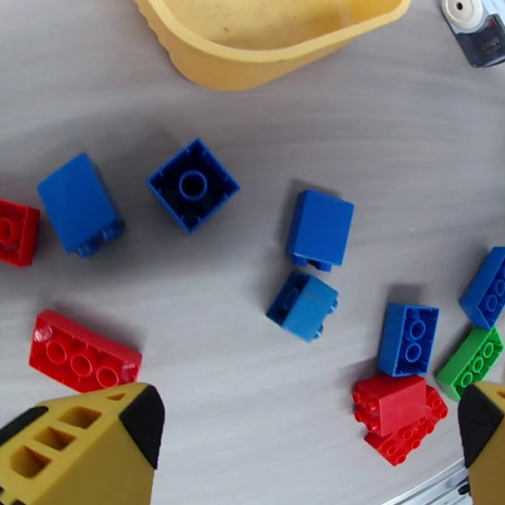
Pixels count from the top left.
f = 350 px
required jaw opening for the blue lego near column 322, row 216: 3.4 cm
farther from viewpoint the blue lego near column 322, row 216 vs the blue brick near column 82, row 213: the blue lego
